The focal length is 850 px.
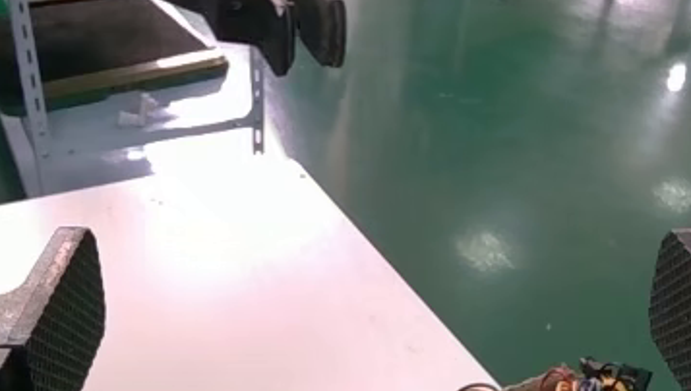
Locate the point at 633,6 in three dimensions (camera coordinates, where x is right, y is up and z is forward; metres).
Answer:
(1.257, 0.824, 3.724)

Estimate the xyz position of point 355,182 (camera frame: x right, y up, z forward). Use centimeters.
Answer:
(2.6, 3.6, 245.4)

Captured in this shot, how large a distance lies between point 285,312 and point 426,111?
6.635 feet

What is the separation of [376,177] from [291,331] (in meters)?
1.63

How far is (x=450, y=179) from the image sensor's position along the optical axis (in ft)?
8.22

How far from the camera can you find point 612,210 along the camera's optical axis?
2397mm

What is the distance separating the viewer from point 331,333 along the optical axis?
0.88 meters

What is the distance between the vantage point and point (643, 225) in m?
2.34

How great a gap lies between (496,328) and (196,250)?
3.750 feet

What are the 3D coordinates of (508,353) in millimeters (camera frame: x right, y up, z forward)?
(363, -354, 1901)

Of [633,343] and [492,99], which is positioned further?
[492,99]

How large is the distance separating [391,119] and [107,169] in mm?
1258

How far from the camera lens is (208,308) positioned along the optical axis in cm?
90.3

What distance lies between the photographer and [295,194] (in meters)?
1.10

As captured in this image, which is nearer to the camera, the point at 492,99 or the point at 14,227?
the point at 14,227

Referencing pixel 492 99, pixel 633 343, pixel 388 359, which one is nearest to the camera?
pixel 388 359

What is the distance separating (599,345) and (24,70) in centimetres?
136.1

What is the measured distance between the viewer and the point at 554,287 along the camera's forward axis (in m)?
2.10

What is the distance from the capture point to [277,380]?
2.695 feet

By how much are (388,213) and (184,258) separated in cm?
139.0

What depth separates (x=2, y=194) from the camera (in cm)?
222.7

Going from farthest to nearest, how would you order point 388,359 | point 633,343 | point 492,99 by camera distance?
point 492,99
point 633,343
point 388,359

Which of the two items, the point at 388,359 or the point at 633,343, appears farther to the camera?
the point at 633,343
